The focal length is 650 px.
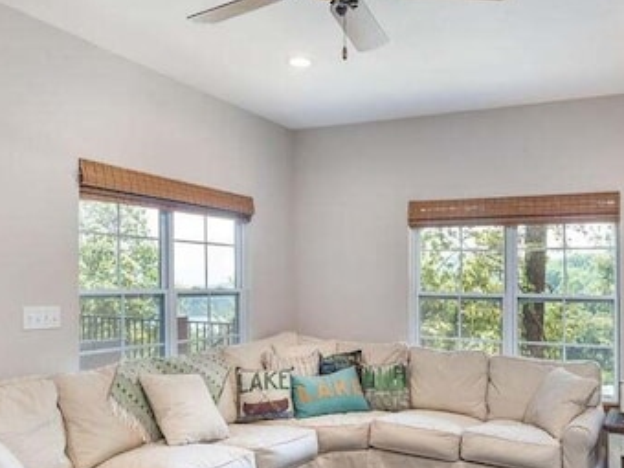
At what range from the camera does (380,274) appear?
508cm

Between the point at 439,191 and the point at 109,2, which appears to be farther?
the point at 439,191

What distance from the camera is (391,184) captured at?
508 cm

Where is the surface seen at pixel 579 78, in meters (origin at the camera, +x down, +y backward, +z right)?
(-0.97, -3.88, 1.66)

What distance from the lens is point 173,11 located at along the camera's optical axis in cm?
313

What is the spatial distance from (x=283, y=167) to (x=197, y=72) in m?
1.49

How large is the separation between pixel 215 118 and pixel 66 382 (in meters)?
2.11

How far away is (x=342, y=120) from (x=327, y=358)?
190 cm

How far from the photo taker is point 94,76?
3676 mm

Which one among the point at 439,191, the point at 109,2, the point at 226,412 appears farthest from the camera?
the point at 439,191

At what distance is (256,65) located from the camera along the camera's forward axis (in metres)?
3.87

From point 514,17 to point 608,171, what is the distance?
1.73 metres

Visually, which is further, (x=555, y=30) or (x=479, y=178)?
(x=479, y=178)

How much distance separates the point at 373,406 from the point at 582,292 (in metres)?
1.64

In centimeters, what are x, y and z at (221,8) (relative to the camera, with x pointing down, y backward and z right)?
(-81, -236, -32)

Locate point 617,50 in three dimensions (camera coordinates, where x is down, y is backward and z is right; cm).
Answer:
(-100, -337, 166)

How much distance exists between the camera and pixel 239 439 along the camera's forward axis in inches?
143

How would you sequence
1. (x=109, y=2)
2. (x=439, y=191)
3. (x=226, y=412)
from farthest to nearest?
(x=439, y=191), (x=226, y=412), (x=109, y=2)

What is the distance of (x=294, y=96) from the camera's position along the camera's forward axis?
14.9ft

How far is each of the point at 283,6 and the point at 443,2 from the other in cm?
73

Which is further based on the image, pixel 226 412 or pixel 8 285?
pixel 226 412

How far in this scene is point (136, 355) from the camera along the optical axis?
407 centimetres

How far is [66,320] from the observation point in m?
3.50
